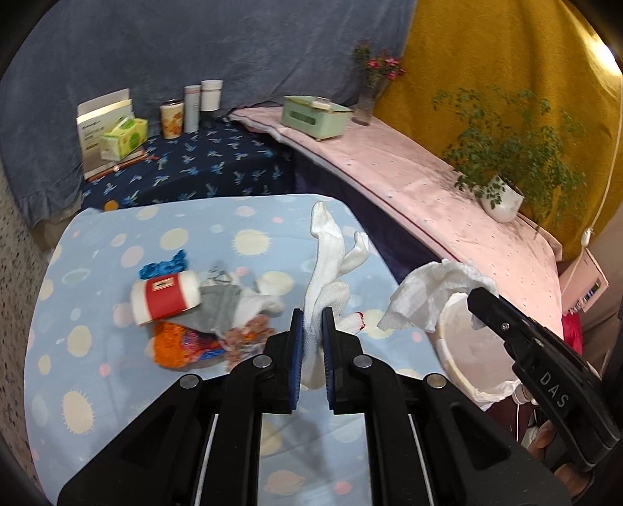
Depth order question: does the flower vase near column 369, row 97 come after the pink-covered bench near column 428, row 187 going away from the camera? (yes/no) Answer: yes
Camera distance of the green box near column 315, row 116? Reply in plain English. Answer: I'd say 0.636 m.
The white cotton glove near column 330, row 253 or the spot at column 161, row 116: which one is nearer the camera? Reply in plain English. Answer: The white cotton glove near column 330, row 253, by the look of it.
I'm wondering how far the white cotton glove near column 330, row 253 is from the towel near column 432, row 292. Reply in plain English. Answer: Best guess: 0.078 m.
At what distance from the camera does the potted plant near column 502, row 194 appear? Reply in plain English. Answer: The potted plant near column 502, row 194 sits about 0.592 m away.
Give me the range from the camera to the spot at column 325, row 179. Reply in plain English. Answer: 0.809 m or so.
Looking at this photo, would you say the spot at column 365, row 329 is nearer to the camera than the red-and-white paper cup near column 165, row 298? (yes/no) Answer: no
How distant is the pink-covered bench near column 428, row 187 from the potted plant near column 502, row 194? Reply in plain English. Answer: It's about 0.277 m.
